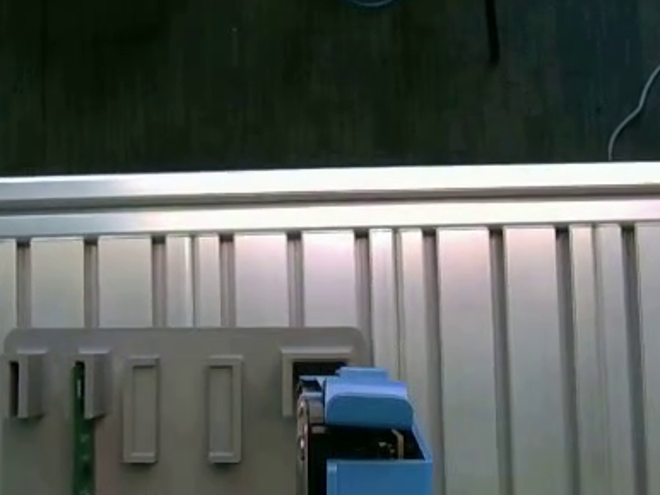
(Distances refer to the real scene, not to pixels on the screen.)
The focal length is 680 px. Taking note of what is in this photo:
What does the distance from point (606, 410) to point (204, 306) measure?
0.794 feet

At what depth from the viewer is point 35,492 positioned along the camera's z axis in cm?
36.0

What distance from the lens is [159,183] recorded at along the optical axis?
1.298 ft

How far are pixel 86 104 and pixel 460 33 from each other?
2.276 ft

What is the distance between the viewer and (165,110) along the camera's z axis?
1.238m

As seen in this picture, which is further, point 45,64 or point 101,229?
point 45,64

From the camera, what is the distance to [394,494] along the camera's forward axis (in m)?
0.118

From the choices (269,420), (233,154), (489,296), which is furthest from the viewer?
(233,154)

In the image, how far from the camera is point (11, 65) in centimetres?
123.7

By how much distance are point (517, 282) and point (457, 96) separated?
93.2cm

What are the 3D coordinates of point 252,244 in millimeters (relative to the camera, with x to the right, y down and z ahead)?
(-45, -1, 394)

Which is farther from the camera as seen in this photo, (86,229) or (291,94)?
(291,94)

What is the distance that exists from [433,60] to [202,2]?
1.421 feet

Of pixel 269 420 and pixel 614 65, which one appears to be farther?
pixel 614 65

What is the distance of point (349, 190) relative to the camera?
0.401 metres

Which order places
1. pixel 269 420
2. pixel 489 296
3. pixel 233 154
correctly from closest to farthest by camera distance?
1. pixel 269 420
2. pixel 489 296
3. pixel 233 154

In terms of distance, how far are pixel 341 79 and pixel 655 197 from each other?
90.9 cm

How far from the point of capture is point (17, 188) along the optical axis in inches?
15.41

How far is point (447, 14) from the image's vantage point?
1.296m

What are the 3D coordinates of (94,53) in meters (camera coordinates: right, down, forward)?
(-0.425, -0.348, 1.247)

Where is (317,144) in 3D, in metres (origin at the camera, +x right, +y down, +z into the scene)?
(-0.024, -0.184, 1.245)

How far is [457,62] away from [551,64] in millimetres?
177

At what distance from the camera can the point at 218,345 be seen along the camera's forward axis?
1.233ft
